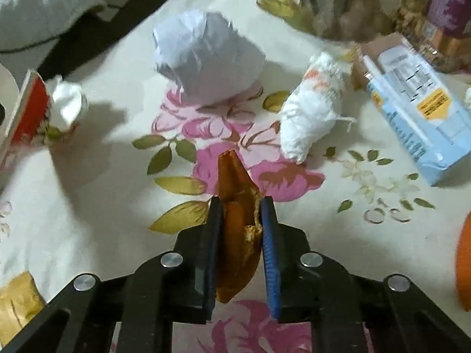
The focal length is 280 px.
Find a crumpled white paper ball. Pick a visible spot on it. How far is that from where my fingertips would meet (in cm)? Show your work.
Where the fingertips would meet: pixel (246, 214), depth ≈ 12.9 cm
Crumpled white paper ball: pixel (207, 61), depth ≈ 19.9 cm
Forward = object depth - fingertip depth = 19.9 - 12.9 = 7.0 cm
Right of the fingertips ≈ -2.7 cm
Down from the fingertips ≈ -9.0 cm
Straight-line distance = √(forward² + right² + down²) = √(7.0² + (-2.7)² + (-9.0)²) = 11.7 cm
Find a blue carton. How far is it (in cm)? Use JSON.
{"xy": [423, 107], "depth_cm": 18.4}
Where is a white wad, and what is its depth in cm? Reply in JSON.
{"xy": [313, 107], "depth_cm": 19.1}
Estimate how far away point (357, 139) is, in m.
0.21
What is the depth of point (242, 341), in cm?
13.9
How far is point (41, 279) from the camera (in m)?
0.16
